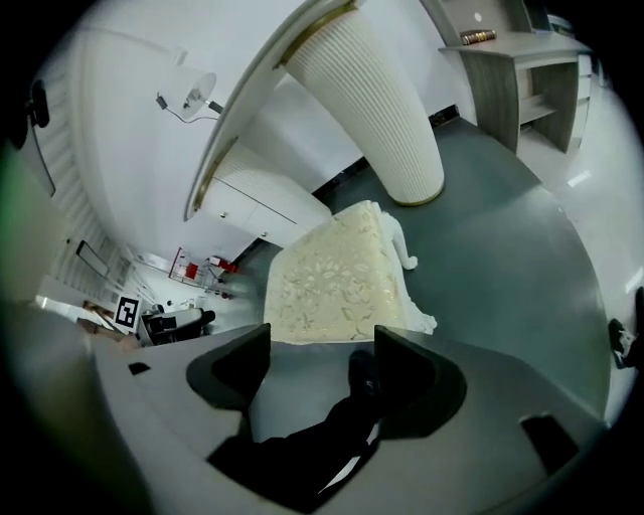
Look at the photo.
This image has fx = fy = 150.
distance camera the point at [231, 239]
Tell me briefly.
The estimated depth of the point at [231, 239] from the camera is 64.8 inches.

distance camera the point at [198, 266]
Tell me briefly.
The estimated depth of the point at [198, 266] from the camera is 84.2 inches.

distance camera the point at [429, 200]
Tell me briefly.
The estimated depth of the point at [429, 200] from the camera is 21.8 inches.

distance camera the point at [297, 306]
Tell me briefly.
The estimated depth of the point at [297, 306] from the camera is 12.8 inches.

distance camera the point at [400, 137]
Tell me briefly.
The estimated depth of the point at [400, 137] from the camera is 14.4 inches.

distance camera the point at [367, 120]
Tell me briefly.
The estimated depth of the point at [367, 120] from the camera is 13.5 inches.

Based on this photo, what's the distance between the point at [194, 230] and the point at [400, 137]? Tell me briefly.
The point at [194, 230] and the point at [400, 137] sit about 80.7 inches from each other.

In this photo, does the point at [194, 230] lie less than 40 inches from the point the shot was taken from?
No

